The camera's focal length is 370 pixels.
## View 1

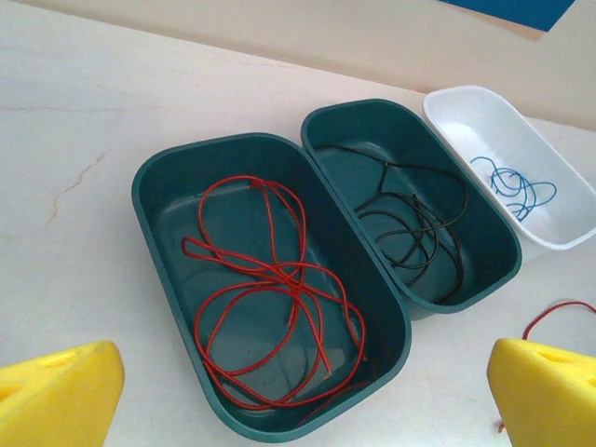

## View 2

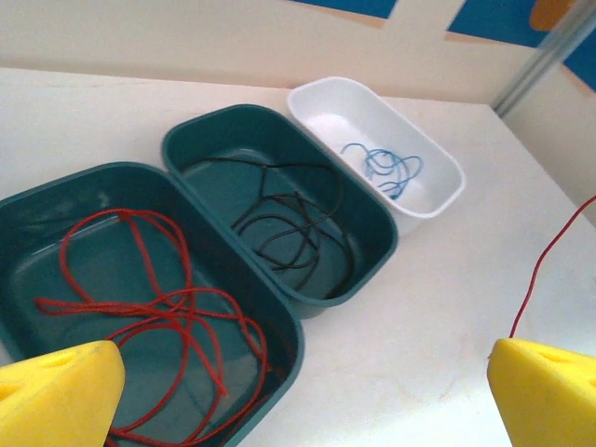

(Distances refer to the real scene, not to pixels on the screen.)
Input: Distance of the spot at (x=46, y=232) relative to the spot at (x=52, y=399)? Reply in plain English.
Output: A string stretched from the spot at (x=52, y=399) to the spot at (x=46, y=232) would measure 29.5 cm.
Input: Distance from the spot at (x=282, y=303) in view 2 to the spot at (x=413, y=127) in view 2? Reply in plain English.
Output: distance from the spot at (x=413, y=127) in view 2 to the spot at (x=282, y=303) in view 2 is roughly 34.8 cm
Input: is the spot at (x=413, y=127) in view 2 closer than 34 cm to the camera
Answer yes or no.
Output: no
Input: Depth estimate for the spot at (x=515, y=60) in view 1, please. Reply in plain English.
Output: The spot at (x=515, y=60) in view 1 appears at a camera distance of 55.5 cm.
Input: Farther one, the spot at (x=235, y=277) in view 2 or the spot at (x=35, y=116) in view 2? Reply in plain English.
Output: Between the spot at (x=35, y=116) in view 2 and the spot at (x=235, y=277) in view 2, the one that lies farther from the camera is the spot at (x=35, y=116) in view 2.
